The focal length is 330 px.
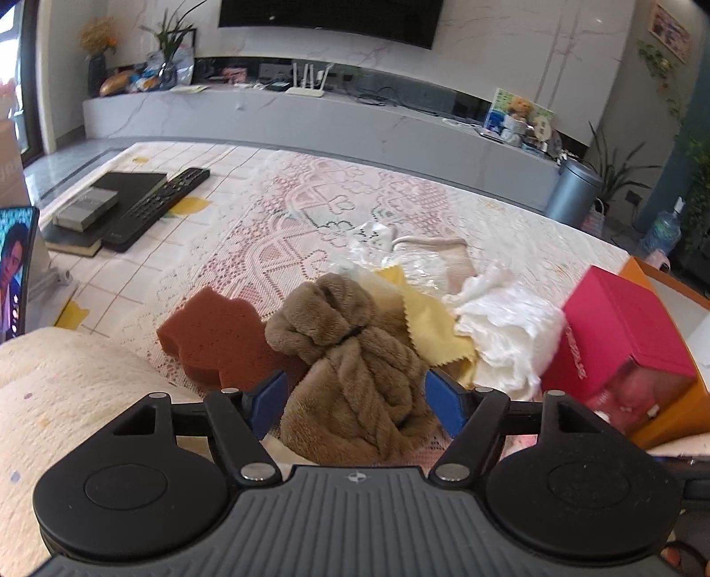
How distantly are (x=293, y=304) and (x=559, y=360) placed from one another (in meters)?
0.249

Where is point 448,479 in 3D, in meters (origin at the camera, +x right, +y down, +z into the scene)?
(0.018, 0.036, 0.057)

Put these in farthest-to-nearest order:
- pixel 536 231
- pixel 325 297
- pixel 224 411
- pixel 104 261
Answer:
1. pixel 536 231
2. pixel 104 261
3. pixel 325 297
4. pixel 224 411

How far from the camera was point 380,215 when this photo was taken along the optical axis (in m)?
0.458

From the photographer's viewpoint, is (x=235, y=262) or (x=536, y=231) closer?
(x=235, y=262)

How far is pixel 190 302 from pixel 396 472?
0.240m

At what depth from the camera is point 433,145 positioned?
1.593 m

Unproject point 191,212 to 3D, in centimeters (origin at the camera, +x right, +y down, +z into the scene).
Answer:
(-22.0, -11.2, 39.5)

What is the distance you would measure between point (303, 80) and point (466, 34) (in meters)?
0.952

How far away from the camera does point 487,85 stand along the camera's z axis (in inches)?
59.24

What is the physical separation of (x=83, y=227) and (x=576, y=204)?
1.961 m

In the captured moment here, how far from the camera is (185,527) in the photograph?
42 mm

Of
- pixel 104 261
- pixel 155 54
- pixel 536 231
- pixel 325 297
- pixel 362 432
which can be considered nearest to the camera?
pixel 362 432

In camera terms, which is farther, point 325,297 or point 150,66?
point 150,66

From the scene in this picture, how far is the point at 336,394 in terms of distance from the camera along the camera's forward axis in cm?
18.7

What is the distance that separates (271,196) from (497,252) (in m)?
0.336

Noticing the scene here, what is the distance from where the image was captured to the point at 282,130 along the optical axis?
160.4cm

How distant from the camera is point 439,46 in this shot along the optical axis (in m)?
1.388

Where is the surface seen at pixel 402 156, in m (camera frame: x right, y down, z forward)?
(0.246, -0.750, 1.653)

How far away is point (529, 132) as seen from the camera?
1568 mm

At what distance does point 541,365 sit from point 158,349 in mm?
306

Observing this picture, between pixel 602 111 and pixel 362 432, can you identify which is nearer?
pixel 362 432

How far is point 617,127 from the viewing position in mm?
1450
